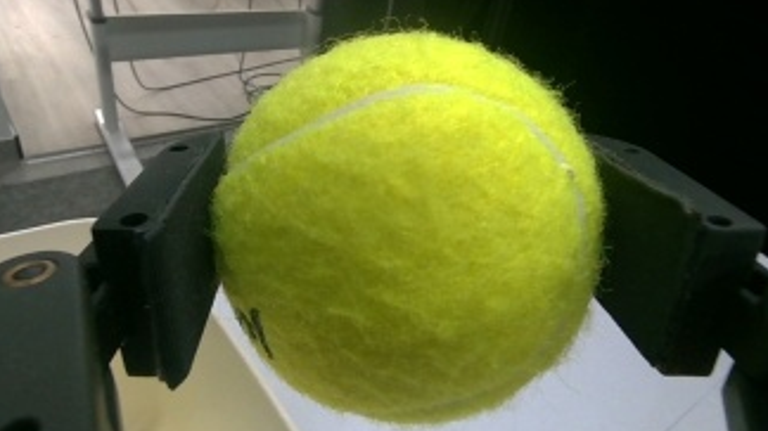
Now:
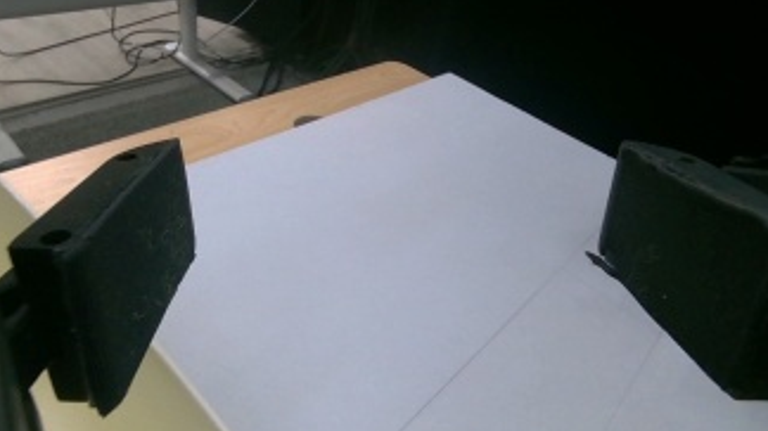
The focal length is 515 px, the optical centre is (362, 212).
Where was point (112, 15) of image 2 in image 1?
[241, 59]
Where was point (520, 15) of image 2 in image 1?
[650, 84]
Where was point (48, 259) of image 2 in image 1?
on the gripper
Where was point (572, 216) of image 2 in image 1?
hidden
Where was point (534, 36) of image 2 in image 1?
[665, 107]
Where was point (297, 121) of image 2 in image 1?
hidden
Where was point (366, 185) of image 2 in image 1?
hidden
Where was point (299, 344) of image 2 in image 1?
out of view
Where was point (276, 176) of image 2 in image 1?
hidden
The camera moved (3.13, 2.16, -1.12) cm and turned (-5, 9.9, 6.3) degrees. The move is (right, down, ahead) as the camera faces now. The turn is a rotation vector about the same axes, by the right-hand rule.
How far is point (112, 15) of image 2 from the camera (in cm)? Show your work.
Same point in image 1: (241, 59)
Lens distortion: small
With the camera's turn undone = (241, 59) rotated by (5, -9.9, -6.3) degrees = (116, 18)
Disparity in x = 116 - 112 = 4 px, too small to triangulate
Depth ≈ 228.6 cm
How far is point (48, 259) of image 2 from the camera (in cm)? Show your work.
Same point in image 1: it moves with the camera, so can't triangulate
Depth ≈ 6.3 cm
